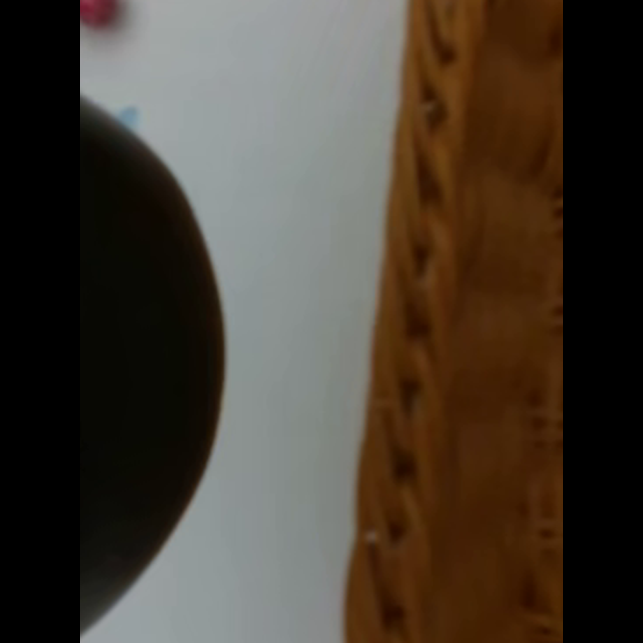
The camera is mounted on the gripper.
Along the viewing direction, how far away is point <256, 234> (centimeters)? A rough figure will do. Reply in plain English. The camera is separated from point <256, 234> by 27 cm.
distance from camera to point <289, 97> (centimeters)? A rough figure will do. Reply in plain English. The distance from the camera to point <289, 97> comes out to 27 cm.
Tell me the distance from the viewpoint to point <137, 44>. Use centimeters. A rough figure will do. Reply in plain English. Seen from the camera, point <137, 44> lies at a depth of 28 cm.
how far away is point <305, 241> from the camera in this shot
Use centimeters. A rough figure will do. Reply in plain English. Point <305, 241> appears at a camera distance of 27 cm.
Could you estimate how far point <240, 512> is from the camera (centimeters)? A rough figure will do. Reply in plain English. The estimated depth of point <240, 512> from the camera is 27 cm.
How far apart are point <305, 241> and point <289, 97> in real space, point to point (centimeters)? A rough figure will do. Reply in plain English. The distance of point <305, 241> from point <289, 97> is about 4 cm.
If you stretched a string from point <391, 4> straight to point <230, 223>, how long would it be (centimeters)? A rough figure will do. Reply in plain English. In the real scene, point <391, 4> and point <230, 223> are separated by 7 cm, point to point.
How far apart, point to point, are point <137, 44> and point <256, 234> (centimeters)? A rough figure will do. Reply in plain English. As the crow flies, point <137, 44> to point <256, 234> is 6 cm.
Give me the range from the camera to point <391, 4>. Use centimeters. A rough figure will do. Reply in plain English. The depth at point <391, 4> is 27 cm.
